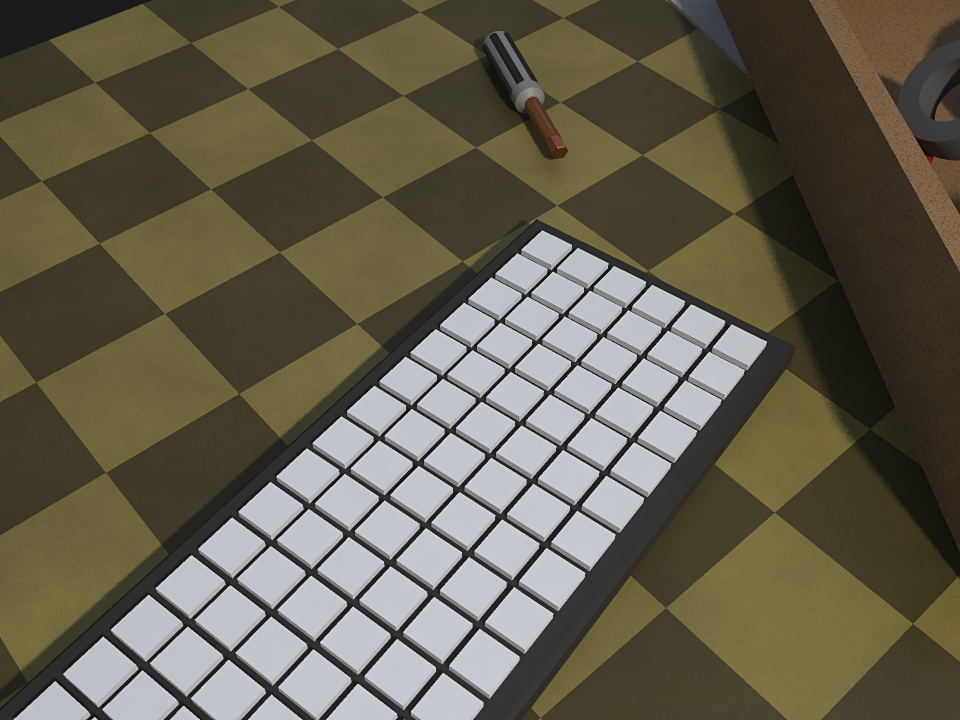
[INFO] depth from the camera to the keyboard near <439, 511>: 38 cm
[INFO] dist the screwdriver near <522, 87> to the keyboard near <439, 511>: 26 cm
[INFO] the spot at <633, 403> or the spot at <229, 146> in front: The spot at <633, 403>
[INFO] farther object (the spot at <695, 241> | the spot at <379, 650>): The spot at <695, 241>
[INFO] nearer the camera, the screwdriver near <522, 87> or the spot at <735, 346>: The spot at <735, 346>
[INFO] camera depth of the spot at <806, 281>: 47 cm
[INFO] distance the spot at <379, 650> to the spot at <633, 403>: 14 cm
